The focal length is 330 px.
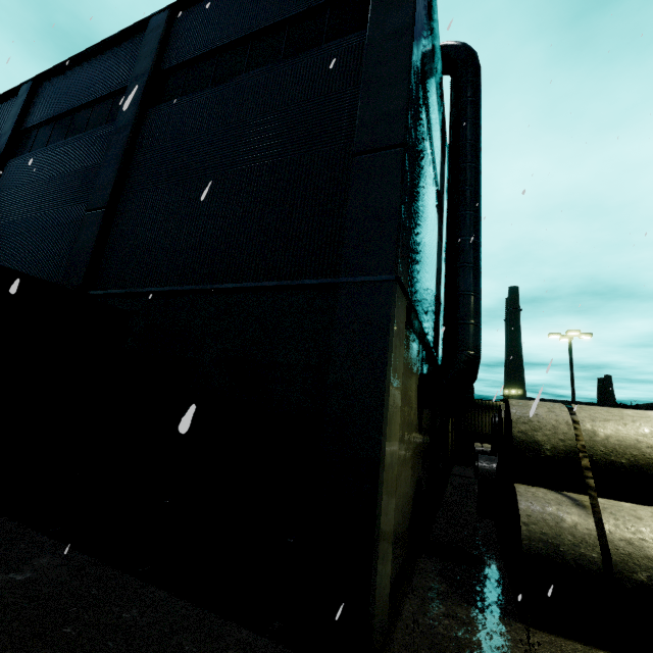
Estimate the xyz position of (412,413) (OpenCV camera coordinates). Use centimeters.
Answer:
(211, 214, 799)

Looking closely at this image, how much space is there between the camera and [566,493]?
6281 millimetres

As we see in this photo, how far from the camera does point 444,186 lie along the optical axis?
14.0 meters

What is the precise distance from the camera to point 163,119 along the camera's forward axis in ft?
30.7

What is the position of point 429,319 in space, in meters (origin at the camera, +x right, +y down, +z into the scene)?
(3.46, -0.22, 11.01)

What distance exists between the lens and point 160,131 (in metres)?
9.26

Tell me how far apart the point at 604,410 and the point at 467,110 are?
371 inches

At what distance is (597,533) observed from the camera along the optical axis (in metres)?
5.38

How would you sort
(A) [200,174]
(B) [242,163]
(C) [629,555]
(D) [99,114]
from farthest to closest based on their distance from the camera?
(D) [99,114], (A) [200,174], (B) [242,163], (C) [629,555]

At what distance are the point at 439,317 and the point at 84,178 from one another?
12.9m

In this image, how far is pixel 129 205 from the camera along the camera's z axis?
8.85m

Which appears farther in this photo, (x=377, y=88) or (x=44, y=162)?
(x=44, y=162)

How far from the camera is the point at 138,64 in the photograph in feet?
34.3

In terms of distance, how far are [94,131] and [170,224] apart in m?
6.35

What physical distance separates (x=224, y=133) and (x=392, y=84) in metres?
4.22

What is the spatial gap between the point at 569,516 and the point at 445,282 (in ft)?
19.8

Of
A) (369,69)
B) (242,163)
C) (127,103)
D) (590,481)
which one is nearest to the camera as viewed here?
(127,103)

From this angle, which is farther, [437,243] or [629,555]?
[437,243]

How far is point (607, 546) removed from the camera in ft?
17.2

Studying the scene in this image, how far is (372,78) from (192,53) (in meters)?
6.81

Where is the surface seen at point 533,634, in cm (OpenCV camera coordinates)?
(321, 478, 507)

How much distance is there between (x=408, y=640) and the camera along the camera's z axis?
459 centimetres

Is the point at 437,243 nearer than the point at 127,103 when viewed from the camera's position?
No
